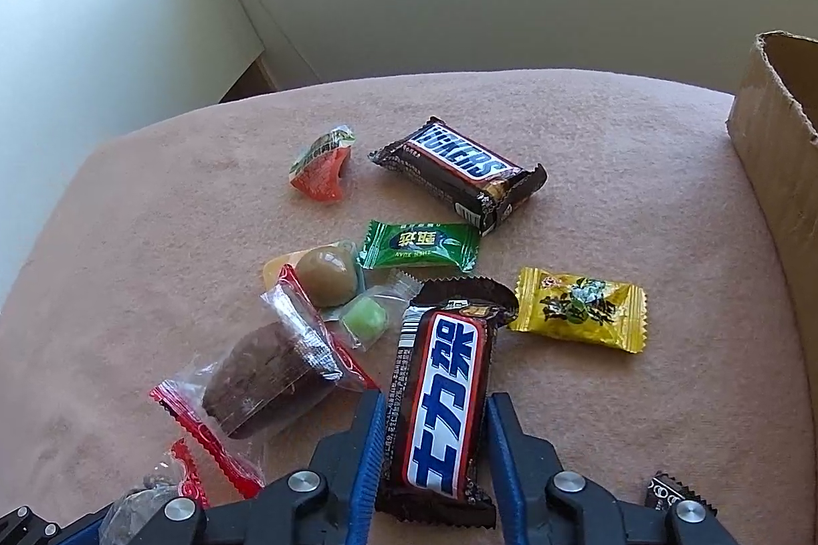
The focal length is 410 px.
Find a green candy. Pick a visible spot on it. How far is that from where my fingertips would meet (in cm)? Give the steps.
Where the fingertips would meet: pixel (434, 413), depth ≈ 12.9 cm
Green candy: pixel (388, 243), depth ≈ 16.5 cm
Forward = object depth − fingertip depth = 16.5 − 12.9 = 3.6 cm
Right of the fingertips ≈ -1.8 cm
Down from the fingertips ≈ -5.9 cm
Straight-line distance = √(forward² + right² + down²) = √(3.6² + (-1.8)² + (-5.9)²) = 7.1 cm
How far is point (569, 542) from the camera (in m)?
0.065
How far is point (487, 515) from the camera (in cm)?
10.6
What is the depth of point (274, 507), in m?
0.068
